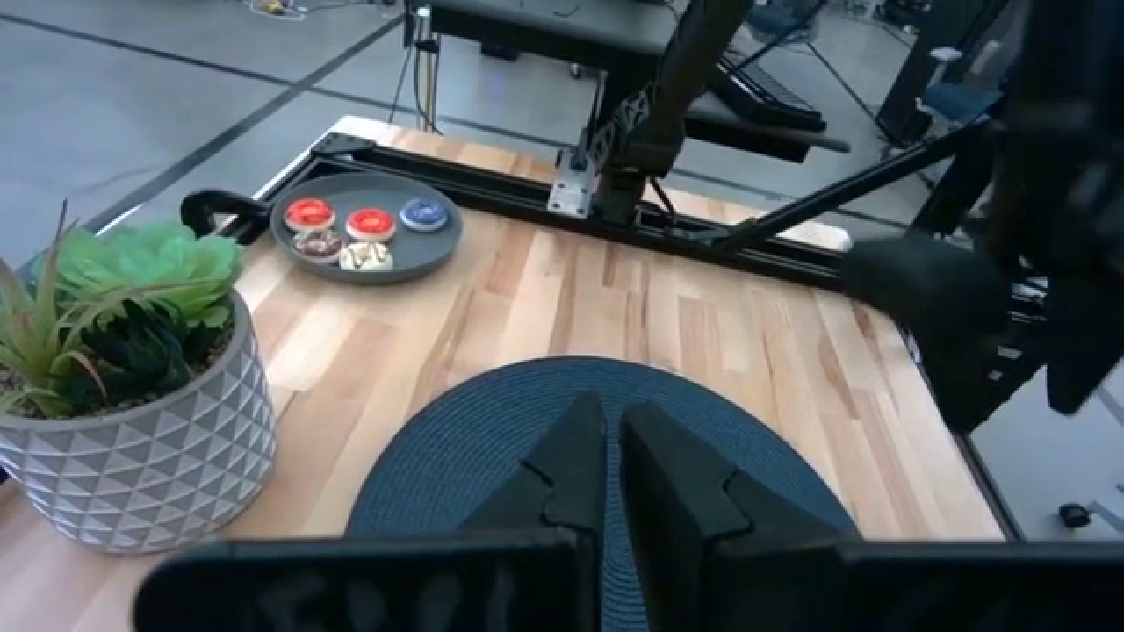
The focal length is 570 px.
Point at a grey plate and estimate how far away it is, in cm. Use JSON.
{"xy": [353, 192], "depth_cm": 66.4}
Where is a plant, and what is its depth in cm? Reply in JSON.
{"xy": [153, 255], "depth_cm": 31.3}
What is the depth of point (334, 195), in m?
0.650
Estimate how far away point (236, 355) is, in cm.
30.9
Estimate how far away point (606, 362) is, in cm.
53.4
